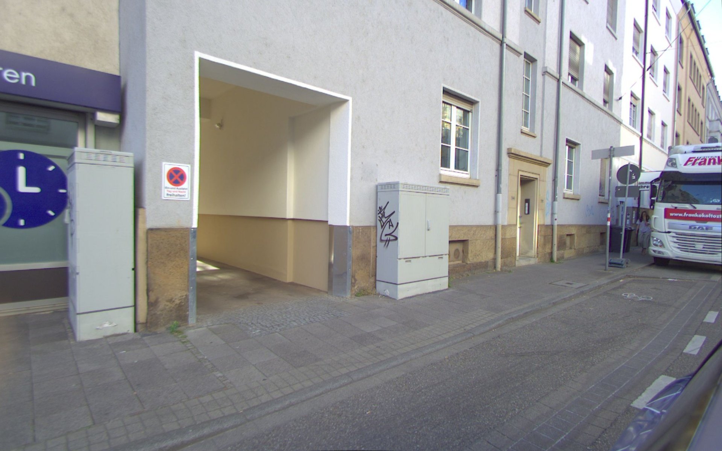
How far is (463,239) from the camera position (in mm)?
8433

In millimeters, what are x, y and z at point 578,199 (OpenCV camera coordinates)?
(7678, -744, 12896)

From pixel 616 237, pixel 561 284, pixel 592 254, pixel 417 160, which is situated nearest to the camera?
pixel 417 160

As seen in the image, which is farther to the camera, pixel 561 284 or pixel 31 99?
pixel 561 284

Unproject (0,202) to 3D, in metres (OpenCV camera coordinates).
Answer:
(-4.18, -0.21, 4.38)

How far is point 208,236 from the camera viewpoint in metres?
10.3

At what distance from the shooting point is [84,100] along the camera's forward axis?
4429mm

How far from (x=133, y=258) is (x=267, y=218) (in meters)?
3.79

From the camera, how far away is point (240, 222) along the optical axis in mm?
8817

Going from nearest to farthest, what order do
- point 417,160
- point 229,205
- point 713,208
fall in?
1. point 417,160
2. point 229,205
3. point 713,208

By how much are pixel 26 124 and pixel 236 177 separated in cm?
376

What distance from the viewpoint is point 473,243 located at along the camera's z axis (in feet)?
27.5

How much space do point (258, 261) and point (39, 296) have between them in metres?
3.97

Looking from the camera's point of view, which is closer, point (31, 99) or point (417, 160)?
point (31, 99)

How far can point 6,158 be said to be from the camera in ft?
14.4

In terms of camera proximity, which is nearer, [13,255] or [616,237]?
[13,255]

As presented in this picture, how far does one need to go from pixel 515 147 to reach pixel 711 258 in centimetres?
670

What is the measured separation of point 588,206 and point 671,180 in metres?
2.74

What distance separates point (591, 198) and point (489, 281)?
8.87 m

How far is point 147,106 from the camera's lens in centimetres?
404

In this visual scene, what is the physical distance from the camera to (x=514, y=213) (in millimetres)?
9750

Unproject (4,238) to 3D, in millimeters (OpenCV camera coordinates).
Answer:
(-4188, 195, 4443)

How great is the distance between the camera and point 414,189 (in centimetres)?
622
